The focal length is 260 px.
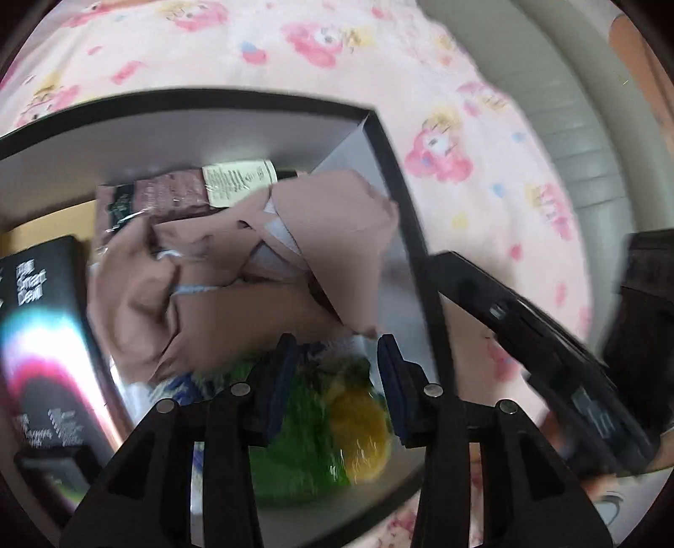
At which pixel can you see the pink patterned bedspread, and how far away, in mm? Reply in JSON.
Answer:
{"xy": [485, 190], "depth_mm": 242}

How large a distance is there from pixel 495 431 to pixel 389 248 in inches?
5.11

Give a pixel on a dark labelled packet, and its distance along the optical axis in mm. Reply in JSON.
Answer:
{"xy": [169, 194], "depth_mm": 124}

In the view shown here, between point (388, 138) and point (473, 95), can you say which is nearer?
point (388, 138)

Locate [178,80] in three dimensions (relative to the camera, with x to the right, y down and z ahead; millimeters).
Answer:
(-130, -163, 137)

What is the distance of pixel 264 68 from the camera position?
0.17 m

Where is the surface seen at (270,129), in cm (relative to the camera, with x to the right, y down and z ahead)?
(-3.9, -8.9, 13.6)

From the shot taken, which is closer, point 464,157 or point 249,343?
point 249,343

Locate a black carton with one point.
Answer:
(42, 316)

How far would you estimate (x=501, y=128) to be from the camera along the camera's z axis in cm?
26.7

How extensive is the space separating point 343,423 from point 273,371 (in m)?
0.06

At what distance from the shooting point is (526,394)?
0.22 metres

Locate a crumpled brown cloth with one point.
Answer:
[253, 304]

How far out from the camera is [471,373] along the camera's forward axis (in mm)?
209

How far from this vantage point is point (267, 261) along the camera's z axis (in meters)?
0.14

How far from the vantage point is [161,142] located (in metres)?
0.11

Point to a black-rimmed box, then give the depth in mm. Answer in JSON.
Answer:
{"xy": [169, 99], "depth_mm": 80}

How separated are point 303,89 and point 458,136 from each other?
6.97 inches

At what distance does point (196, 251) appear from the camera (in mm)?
126

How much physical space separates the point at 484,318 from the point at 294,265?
0.330 feet

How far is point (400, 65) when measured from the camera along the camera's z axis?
21.1cm

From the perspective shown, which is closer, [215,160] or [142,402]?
[142,402]
